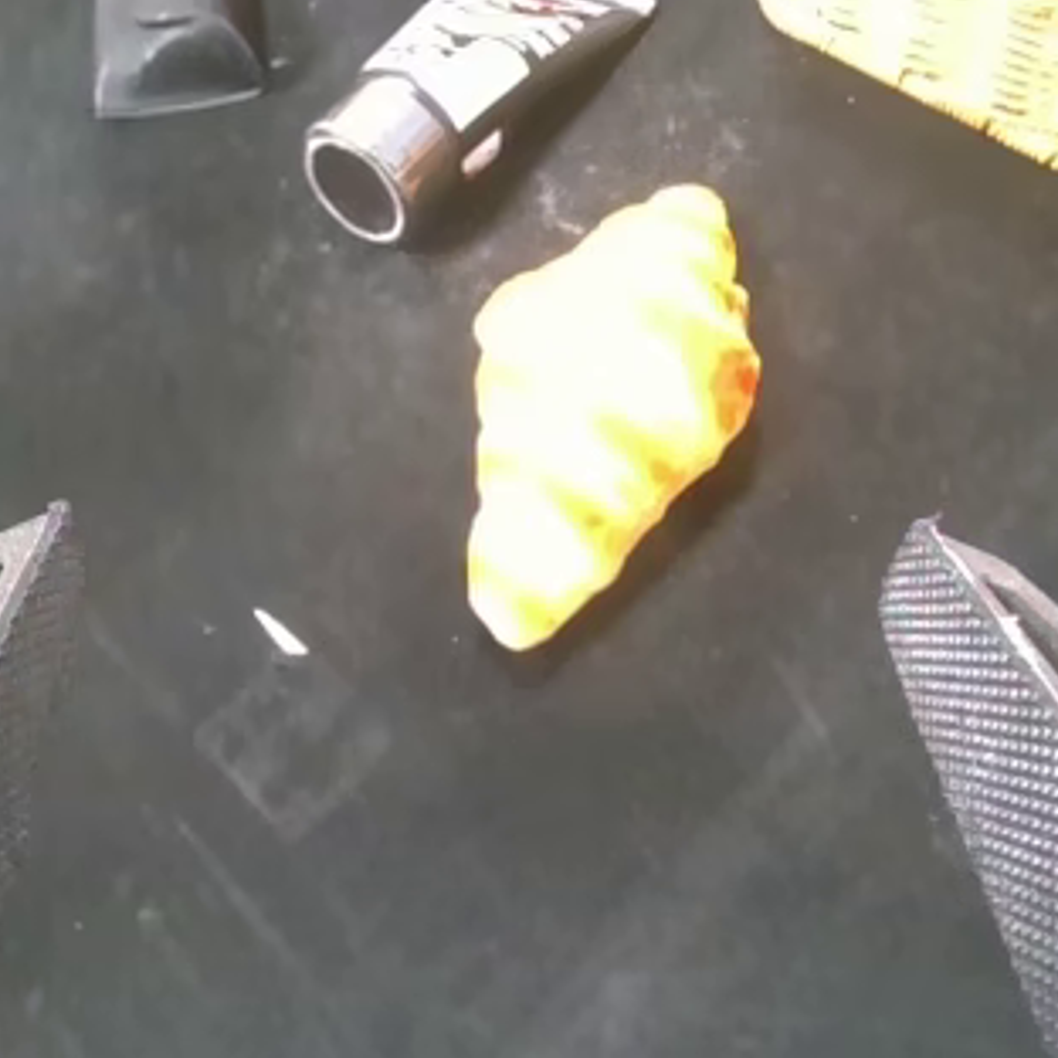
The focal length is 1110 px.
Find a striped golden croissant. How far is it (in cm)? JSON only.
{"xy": [618, 371], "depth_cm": 30.6}
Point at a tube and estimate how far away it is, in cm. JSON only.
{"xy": [540, 42], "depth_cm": 37.5}
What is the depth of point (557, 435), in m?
0.309
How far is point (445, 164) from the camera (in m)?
0.362
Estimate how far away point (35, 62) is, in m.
0.463
